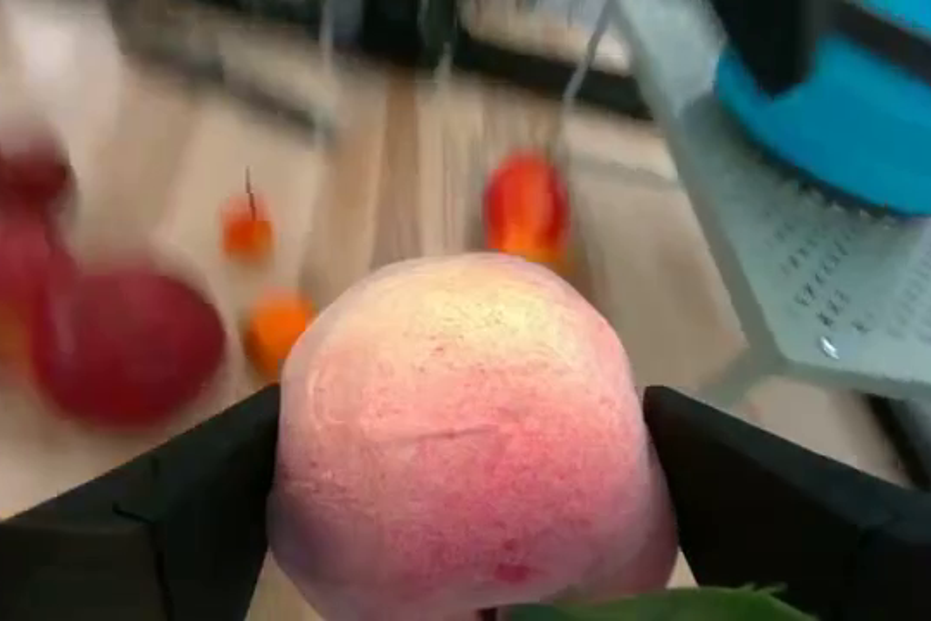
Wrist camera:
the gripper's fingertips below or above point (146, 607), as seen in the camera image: above
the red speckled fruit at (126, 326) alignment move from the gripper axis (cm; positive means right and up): -12.4, -2.5
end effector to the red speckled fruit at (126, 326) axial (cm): 10.6
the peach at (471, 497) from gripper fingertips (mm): 34
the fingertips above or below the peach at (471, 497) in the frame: above
